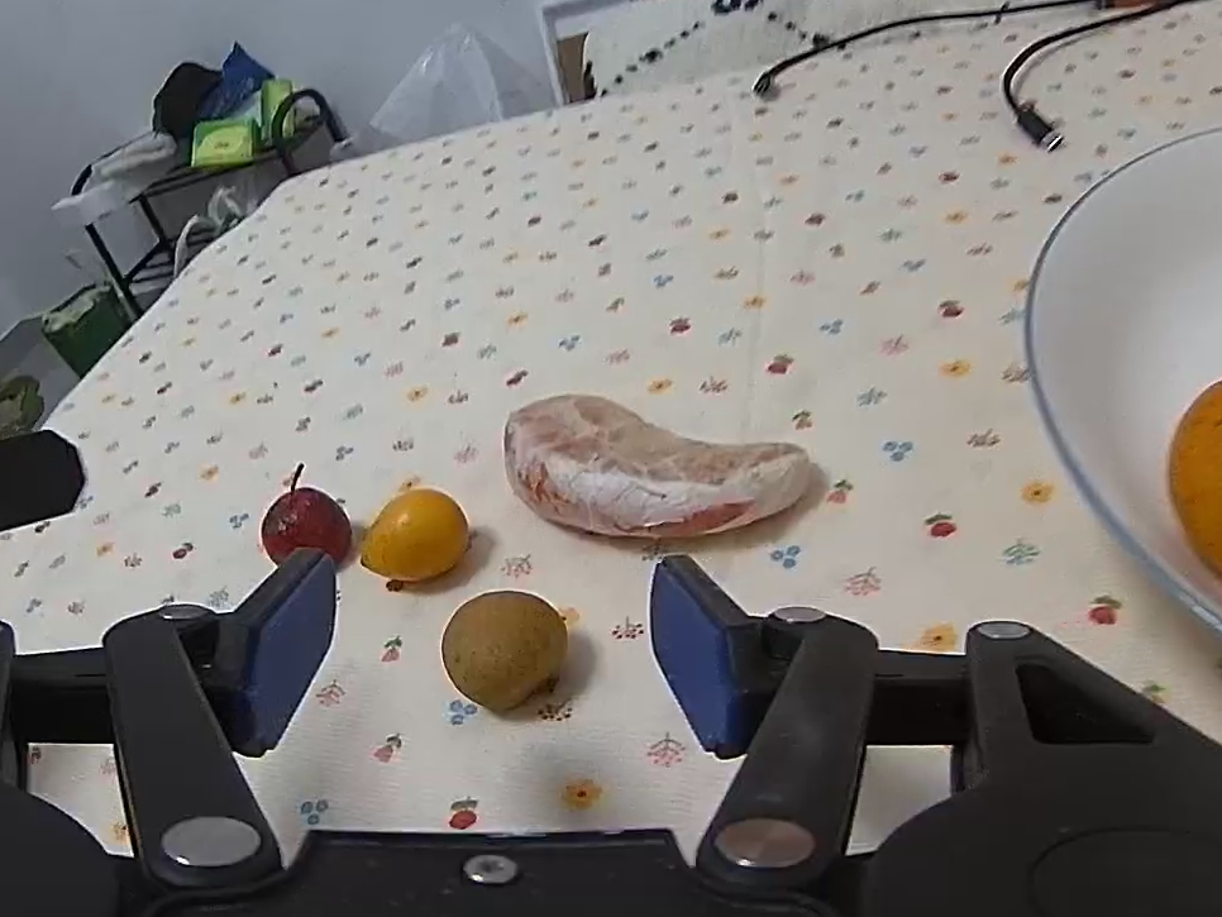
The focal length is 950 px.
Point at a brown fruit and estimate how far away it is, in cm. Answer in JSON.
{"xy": [501, 643], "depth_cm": 19.4}
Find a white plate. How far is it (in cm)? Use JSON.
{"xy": [1183, 271], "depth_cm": 20.3}
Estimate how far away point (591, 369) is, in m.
0.300
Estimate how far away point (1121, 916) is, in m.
0.041
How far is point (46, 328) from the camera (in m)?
2.047
